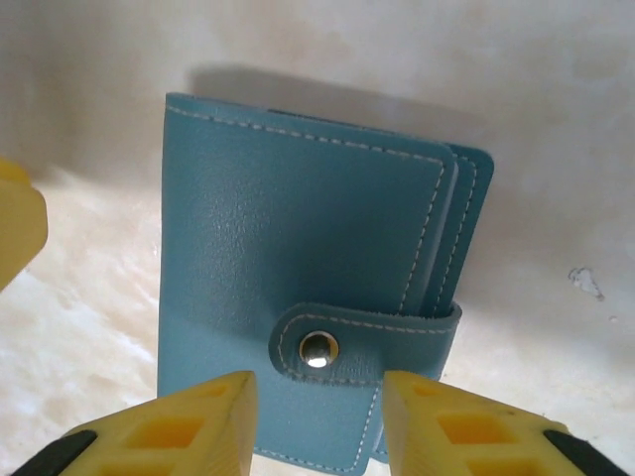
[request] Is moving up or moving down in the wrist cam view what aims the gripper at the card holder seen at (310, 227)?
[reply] up
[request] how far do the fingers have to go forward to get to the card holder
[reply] ~1.7 centimeters
